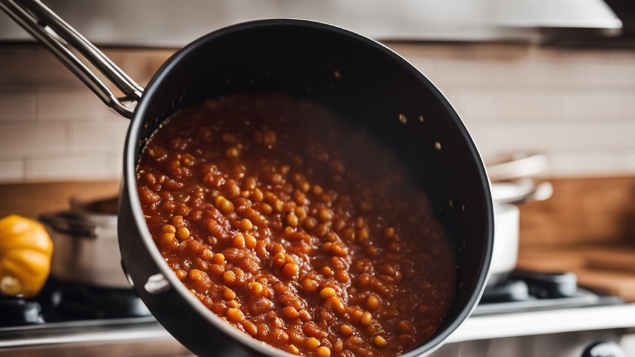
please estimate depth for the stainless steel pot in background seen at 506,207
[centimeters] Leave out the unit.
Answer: 156.9
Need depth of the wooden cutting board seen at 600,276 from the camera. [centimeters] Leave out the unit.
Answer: 174.7
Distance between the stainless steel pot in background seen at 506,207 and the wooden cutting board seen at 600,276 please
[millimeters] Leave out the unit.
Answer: 225
